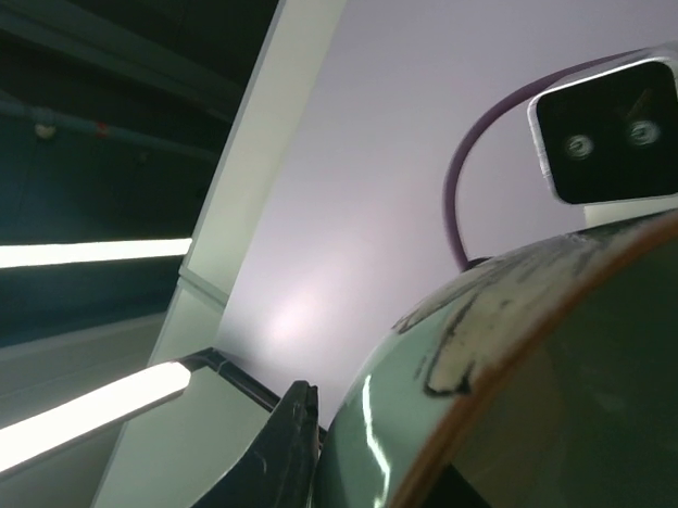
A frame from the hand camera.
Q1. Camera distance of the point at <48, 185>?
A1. about 227.8 cm

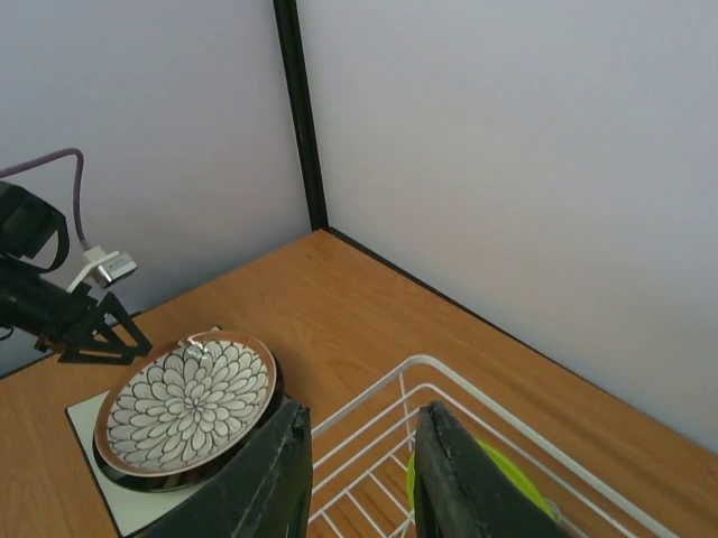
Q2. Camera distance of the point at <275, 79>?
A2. about 78.4 cm

